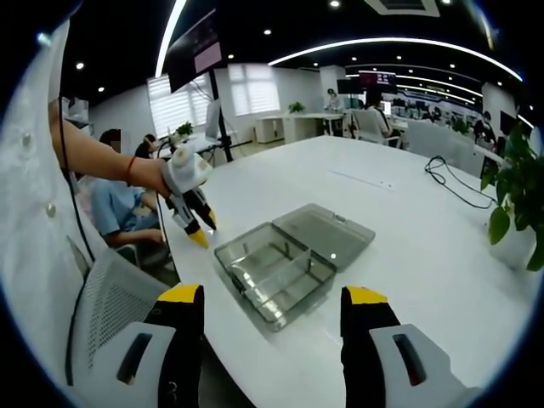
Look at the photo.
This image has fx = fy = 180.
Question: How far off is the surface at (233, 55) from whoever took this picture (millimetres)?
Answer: 3798 millimetres

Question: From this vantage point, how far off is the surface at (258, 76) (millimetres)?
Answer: 4496 millimetres

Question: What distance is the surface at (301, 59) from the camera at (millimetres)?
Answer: 4400 millimetres

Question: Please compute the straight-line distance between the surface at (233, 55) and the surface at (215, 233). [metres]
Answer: 5.787 metres

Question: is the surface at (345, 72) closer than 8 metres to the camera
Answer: Yep

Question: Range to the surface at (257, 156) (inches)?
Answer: 36.1 inches

